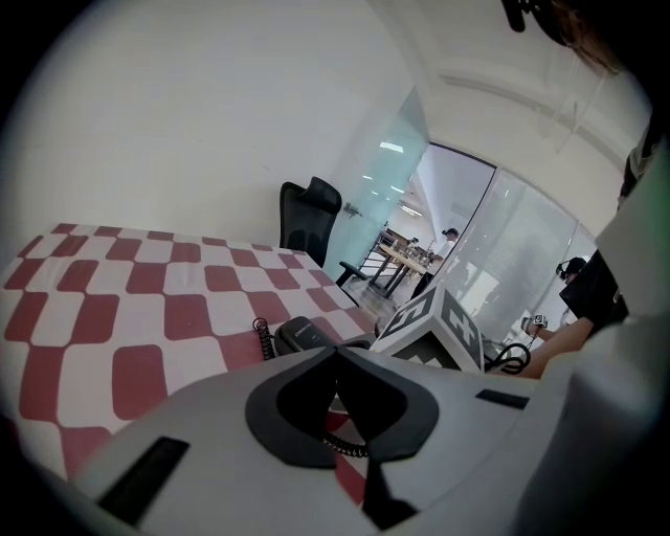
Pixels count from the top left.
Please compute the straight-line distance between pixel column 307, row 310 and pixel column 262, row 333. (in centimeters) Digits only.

12.3

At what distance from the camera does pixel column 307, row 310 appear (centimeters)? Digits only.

32.3

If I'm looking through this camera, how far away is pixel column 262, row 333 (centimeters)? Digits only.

21.0

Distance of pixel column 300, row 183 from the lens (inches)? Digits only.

39.2

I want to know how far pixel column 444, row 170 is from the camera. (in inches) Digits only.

76.2

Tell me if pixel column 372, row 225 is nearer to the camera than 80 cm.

No

